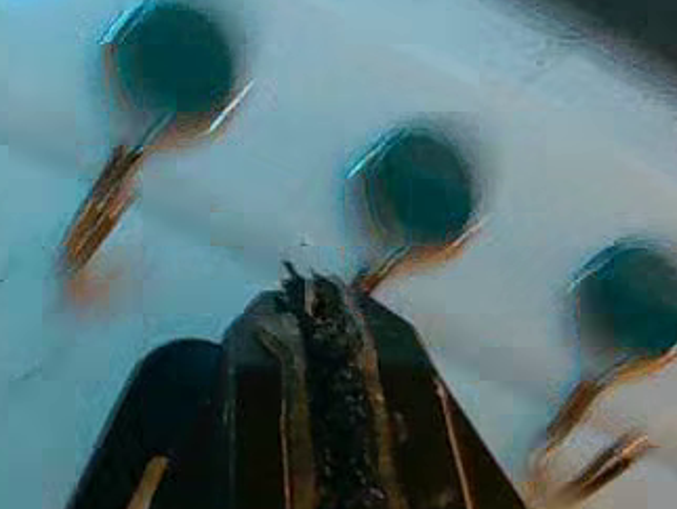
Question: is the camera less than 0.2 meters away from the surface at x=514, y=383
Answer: yes

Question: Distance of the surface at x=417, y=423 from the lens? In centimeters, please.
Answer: That's 8.2 centimeters.

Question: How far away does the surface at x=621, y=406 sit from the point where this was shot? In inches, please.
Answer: The camera is 6.2 inches from the surface at x=621, y=406.

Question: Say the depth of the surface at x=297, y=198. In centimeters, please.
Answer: Close to 13.6 centimeters.

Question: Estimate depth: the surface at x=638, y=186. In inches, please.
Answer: Approximately 6.2 inches.

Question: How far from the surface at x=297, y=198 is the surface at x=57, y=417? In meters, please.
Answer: Looks like 0.051 meters.

